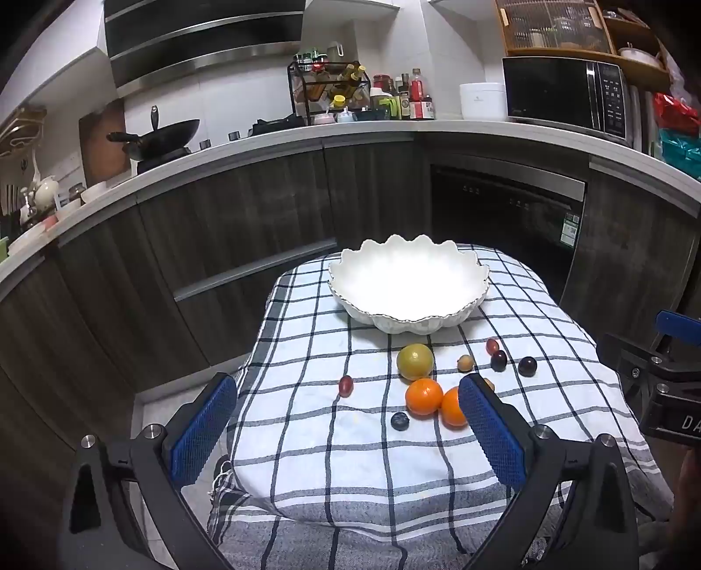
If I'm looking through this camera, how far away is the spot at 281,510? Depth: 21.1cm.
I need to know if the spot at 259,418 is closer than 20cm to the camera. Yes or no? No
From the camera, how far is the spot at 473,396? It's roughly 9.3cm from the lens.
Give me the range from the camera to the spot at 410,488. Depth: 21.5cm.
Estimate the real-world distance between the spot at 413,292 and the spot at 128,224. I'd say 80.3cm.
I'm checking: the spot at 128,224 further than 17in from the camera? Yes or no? Yes
